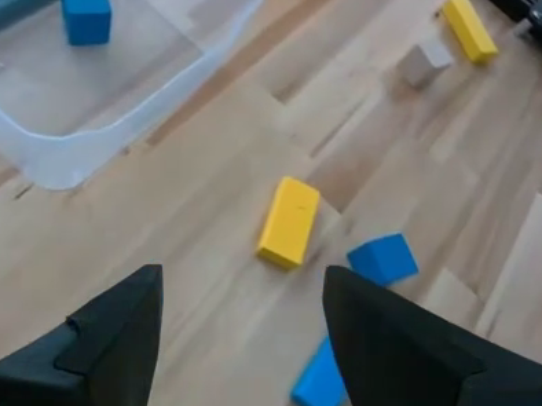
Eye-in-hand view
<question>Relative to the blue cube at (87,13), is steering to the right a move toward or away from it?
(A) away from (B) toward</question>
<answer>A</answer>
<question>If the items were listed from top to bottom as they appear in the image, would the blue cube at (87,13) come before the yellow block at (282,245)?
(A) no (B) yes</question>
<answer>B</answer>
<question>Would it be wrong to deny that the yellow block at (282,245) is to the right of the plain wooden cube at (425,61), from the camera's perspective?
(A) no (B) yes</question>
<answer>A</answer>
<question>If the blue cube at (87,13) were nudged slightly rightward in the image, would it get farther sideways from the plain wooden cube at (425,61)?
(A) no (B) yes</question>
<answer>A</answer>
